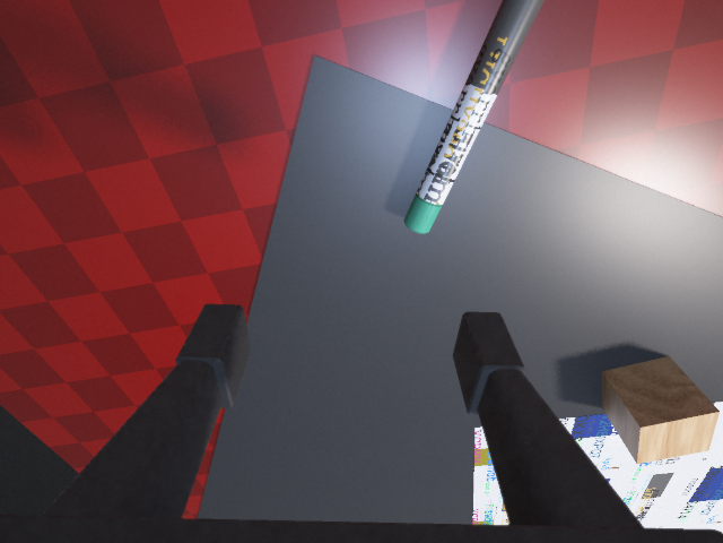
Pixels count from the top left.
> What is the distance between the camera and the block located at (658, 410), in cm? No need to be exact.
20 cm.
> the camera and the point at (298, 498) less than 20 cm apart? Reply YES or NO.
NO.
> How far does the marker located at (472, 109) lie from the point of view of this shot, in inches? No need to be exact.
5 in.
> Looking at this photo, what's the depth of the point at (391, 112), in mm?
144 mm.
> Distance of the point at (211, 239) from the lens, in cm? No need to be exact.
17 cm.
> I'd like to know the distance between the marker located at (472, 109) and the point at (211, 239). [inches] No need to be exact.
5 in.
